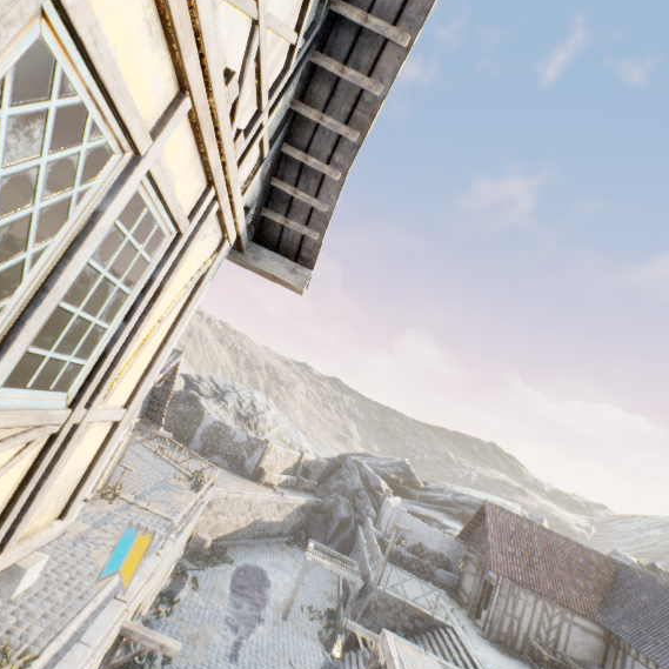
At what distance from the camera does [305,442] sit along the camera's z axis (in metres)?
46.2

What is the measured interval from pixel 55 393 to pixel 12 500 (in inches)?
27.5

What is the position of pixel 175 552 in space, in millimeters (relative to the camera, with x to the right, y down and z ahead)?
(-6869, 9338, 16379)

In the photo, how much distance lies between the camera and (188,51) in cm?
176

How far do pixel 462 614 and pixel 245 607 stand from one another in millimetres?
11799

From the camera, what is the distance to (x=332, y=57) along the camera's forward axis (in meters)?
3.43

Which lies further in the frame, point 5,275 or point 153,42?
point 153,42

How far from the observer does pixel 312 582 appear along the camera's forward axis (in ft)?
82.0

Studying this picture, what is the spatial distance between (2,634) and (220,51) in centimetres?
1012

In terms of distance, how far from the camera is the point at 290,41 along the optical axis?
283cm

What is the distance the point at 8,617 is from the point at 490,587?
84.5ft

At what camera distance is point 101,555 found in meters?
10.7

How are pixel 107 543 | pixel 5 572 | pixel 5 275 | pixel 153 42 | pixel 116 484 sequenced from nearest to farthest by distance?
1. pixel 5 275
2. pixel 153 42
3. pixel 5 572
4. pixel 107 543
5. pixel 116 484

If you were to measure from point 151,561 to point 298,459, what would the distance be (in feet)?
81.8

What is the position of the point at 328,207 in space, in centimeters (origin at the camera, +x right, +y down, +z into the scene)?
(-7, -139, 404)

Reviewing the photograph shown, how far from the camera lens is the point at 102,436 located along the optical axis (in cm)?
309

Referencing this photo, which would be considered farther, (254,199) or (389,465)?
(389,465)

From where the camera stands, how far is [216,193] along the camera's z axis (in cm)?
285

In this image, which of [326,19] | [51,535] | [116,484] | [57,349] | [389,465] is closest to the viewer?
[57,349]

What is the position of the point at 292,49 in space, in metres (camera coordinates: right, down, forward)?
(-0.34, -2.28, 2.94)

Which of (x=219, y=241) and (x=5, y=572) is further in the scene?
(x=219, y=241)

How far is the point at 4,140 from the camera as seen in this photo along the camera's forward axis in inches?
47.0

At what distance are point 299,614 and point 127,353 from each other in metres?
22.7
